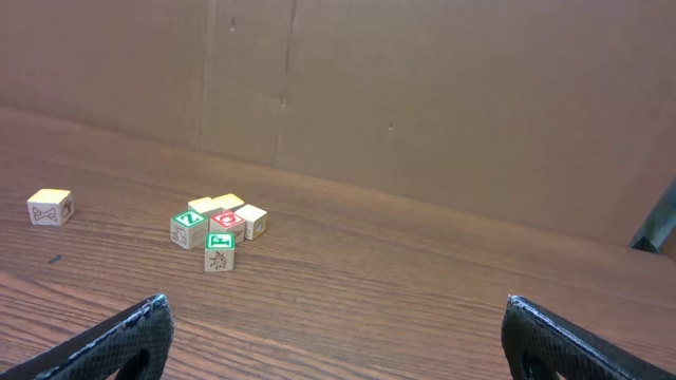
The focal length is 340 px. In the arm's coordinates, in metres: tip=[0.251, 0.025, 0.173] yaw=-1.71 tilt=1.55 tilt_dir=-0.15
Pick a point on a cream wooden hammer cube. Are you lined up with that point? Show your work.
Cream wooden hammer cube: at (50, 204)
Where the gripper would land if lowered vertically: below the picture
Gap right in the picture: about -0.291 m
Gap up in the picture: about 0.259 m
Picture right, in the arm's axes = (cos(yaw), sin(yaw)) = (cos(-1.71), sin(-1.71)) = (-0.139, -0.990)
Picture up, in the arm's axes = (-sin(yaw), cos(yaw)) = (0.990, -0.139)
Move = gap right * picture right + gap up * picture up = -0.291 * (-0.139, -0.990) + 0.259 * (0.990, -0.139) = (0.297, 0.252) m
Target = tip + move = (0.251, 0.025) + (0.297, 0.252) = (0.548, 0.277) m
Length of the move = sqrt(0.297^2 + 0.252^2) = 0.390 m
Lined up (within 0.02 m)? 0.390 >= 0.02, so no
